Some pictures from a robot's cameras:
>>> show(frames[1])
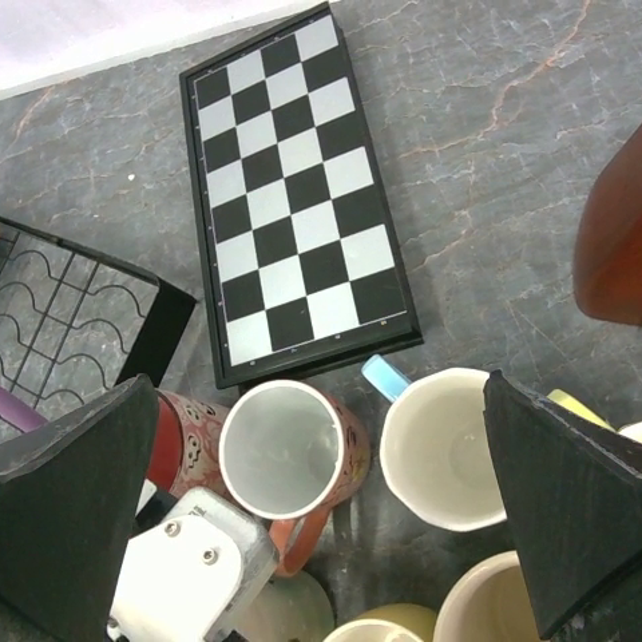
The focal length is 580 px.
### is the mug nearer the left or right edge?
right

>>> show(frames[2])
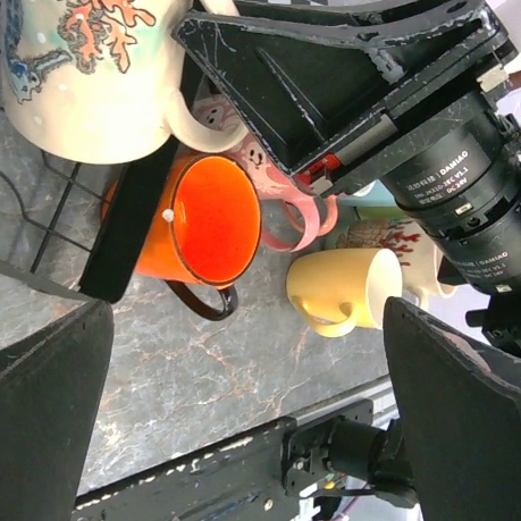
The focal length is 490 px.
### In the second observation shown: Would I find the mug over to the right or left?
right

